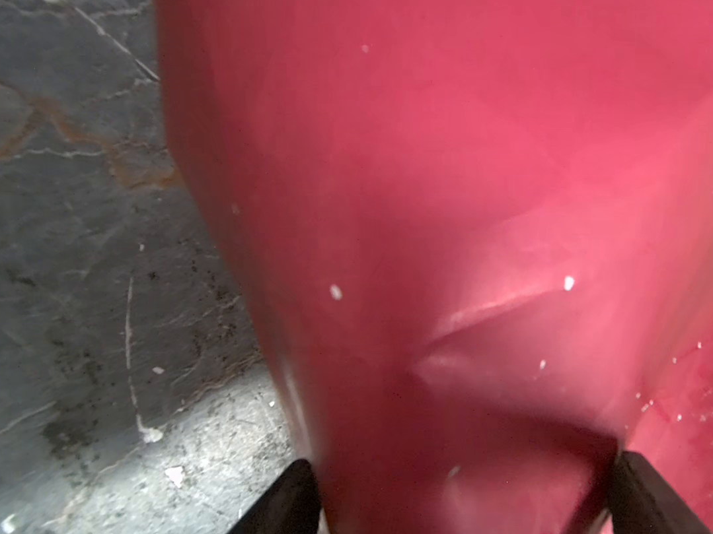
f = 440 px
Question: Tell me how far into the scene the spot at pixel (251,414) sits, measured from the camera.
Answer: Looks like 13 cm.

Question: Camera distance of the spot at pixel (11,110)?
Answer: Somewhere near 11 cm.

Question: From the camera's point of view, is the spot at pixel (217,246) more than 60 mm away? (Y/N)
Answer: Y.

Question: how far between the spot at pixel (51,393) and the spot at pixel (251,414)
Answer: Estimated: 4 cm.

